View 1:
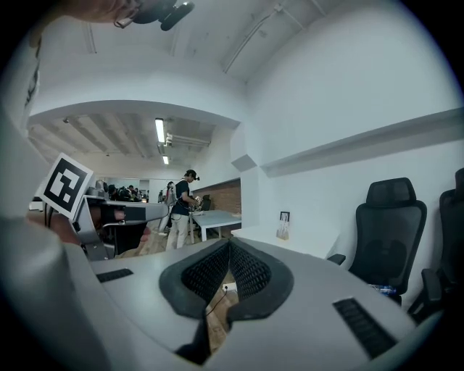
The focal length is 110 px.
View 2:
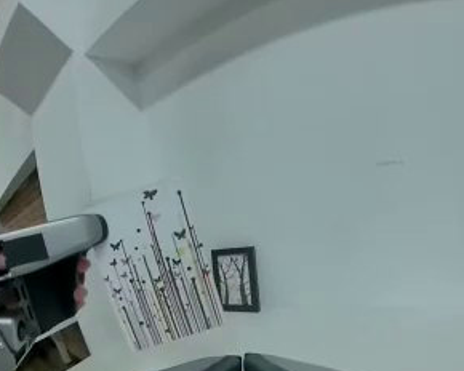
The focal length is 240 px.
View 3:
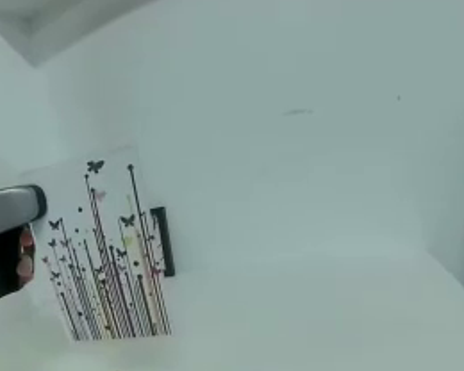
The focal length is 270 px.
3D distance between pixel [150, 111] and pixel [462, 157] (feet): 2
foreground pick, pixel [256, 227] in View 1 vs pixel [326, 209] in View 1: pixel [326, 209] in View 1
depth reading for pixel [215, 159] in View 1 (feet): 9
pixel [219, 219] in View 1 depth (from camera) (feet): 5
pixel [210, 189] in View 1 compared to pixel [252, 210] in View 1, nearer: pixel [252, 210] in View 1
